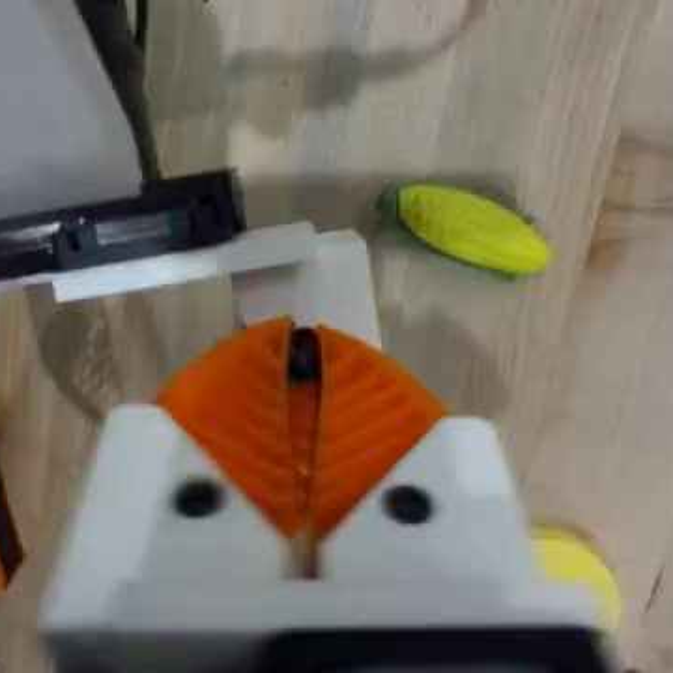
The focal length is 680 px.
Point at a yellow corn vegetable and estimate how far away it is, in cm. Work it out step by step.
Location: (473, 230)
Endpoints: (383, 193), (548, 259)
Size in the image = sqrt((548 - 383)**2 + (259 - 193)**2) = 178 px
True size ~ 9.1 cm
Depth = focal length * true size / size in the image = 680 * 9.1 / 178 = 34.8 cm
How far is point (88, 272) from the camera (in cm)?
18.7
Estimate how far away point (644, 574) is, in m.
0.399
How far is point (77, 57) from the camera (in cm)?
14.4
